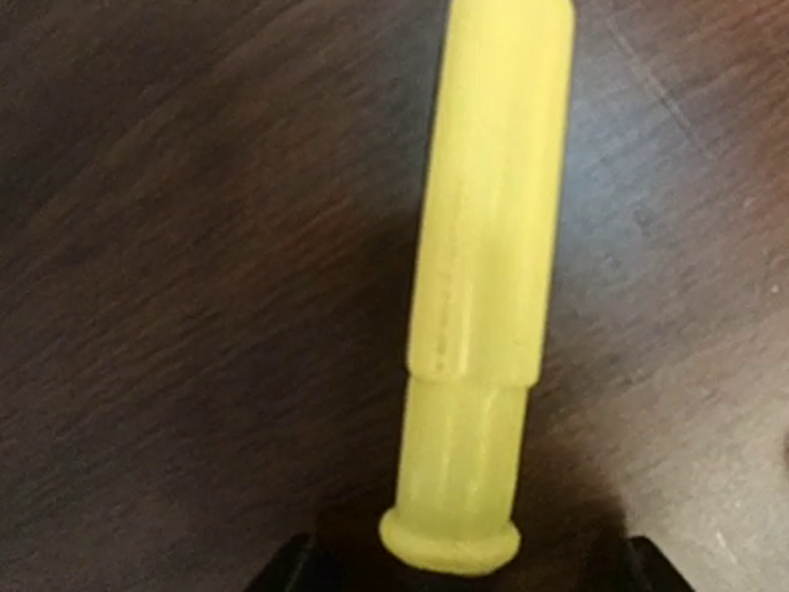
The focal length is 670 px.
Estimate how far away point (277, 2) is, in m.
0.099
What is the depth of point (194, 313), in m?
0.098
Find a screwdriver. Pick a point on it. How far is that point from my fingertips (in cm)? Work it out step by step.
Where the fingertips would meet: pixel (470, 569), depth ≈ 9.3 cm
Screwdriver: pixel (489, 226), depth ≈ 8.2 cm
Forward = object depth − fingertip depth = 8.2 − 9.3 = -1.1 cm
Right of the fingertips ≈ 0.2 cm
Down from the fingertips ≈ -5.2 cm
Total distance = √(forward² + right² + down²) = √((-1.1)² + 0.2² + (-5.2)²) = 5.3 cm
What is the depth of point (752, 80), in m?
0.098
